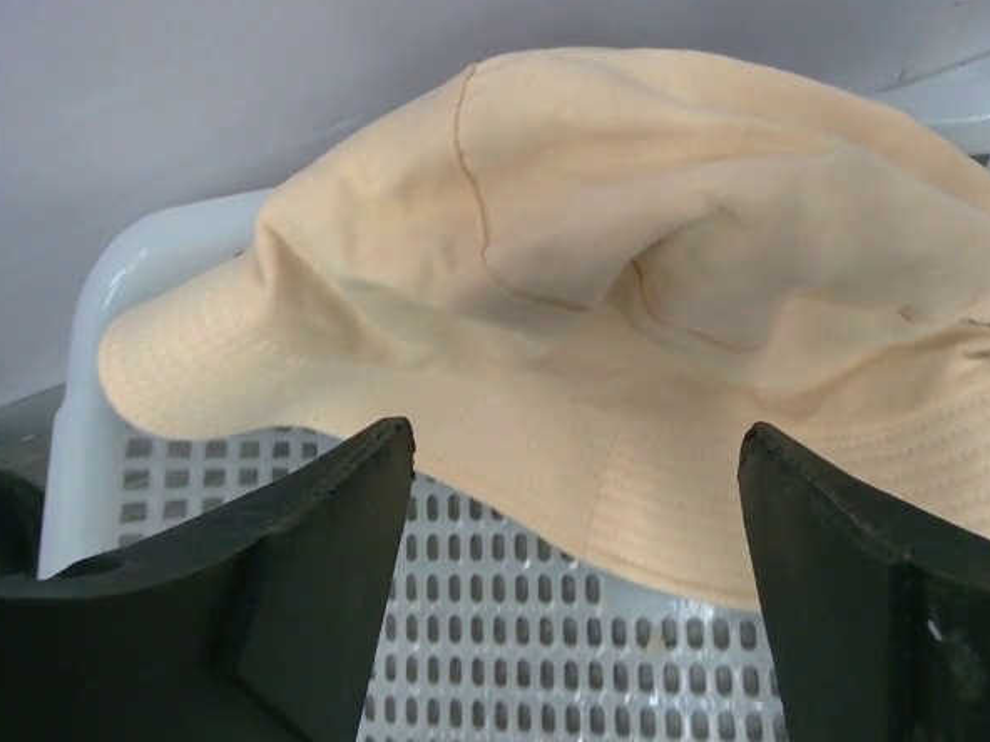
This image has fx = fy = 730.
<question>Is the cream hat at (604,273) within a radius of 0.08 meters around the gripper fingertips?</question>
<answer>yep</answer>
